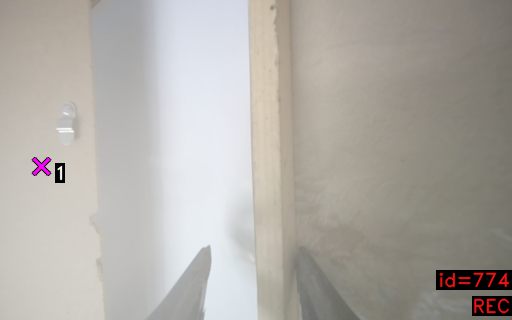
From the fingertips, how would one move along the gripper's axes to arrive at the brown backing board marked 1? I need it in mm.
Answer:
left by 106 millimeters, up by 43 millimeters, forward by 19 millimeters
